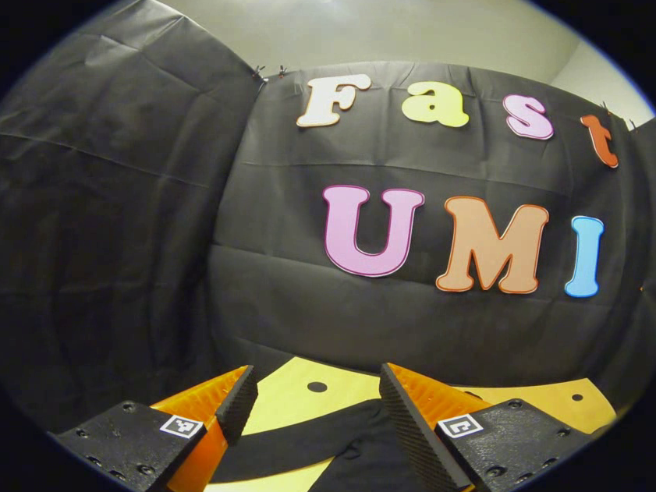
- Give the 3D distance separating point (434, 318) and point (279, 87).
a. 135.9 cm b. 217.1 cm c. 346.6 cm
- a
- Is point (115, 291) more remote from the camera than point (455, 221)?
a. Yes b. No
- b
- Work out how far point (455, 221) is from point (199, 333).
a. 93.9 cm b. 147.7 cm
- a
- Less than 97 cm between the lens and point (199, 333)?
a. Yes b. No
- a
- Say how far point (376, 191) is from point (115, 291).
a. 156.4 cm b. 41.5 cm c. 21.4 cm d. 80.6 cm
- d
- From this vantage point, how far off is point (434, 318)?
a. 60.5 cm b. 31.4 cm
- a
